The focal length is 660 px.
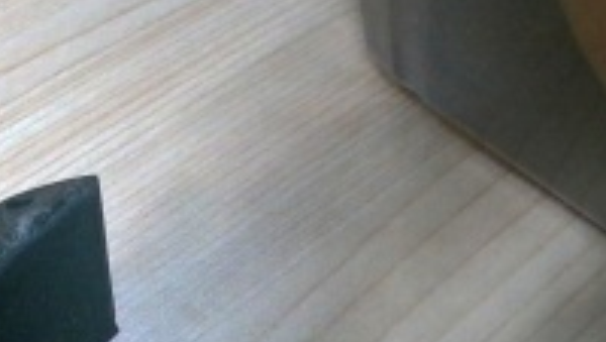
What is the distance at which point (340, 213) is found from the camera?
0.145 metres

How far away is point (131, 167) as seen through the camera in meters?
0.155

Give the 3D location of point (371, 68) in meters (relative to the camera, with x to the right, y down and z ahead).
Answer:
(0.017, -0.025, 0.162)

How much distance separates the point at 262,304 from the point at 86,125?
0.206 ft

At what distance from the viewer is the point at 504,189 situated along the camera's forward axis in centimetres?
14.4

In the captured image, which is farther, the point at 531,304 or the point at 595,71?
the point at 531,304

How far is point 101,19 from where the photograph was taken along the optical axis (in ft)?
0.580

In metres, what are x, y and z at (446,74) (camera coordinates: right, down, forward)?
(0.030, -0.020, 0.136)

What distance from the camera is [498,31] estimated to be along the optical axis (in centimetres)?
10.4

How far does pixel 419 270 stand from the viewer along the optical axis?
137 mm

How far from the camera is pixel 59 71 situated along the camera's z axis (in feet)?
0.557

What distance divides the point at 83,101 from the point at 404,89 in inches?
3.07

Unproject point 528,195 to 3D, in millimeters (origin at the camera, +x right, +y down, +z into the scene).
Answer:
(50, 5, 143)

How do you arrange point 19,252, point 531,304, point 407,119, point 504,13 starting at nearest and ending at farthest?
point 19,252 < point 504,13 < point 531,304 < point 407,119

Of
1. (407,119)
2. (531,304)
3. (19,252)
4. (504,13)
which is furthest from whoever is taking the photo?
(407,119)

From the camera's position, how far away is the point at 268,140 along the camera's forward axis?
0.155m

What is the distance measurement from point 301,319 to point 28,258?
0.227 feet

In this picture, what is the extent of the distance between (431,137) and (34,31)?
10.6 centimetres

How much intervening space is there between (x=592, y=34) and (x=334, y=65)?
0.085m

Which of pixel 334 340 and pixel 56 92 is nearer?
pixel 334 340

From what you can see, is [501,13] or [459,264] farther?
[459,264]

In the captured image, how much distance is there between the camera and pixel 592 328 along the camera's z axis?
12.8 centimetres

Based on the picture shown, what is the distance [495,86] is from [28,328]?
0.301 feet
